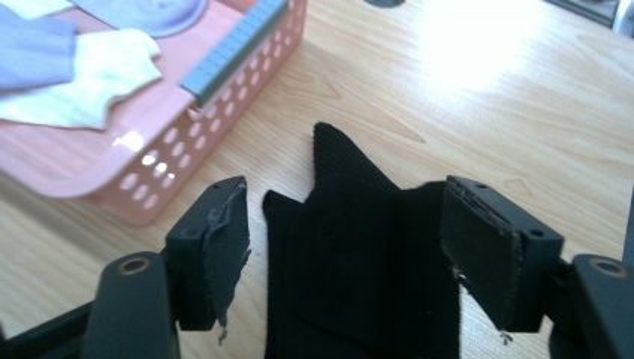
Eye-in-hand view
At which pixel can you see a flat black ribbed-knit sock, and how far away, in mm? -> 359,262, 198 mm
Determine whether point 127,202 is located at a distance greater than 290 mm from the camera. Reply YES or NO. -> NO
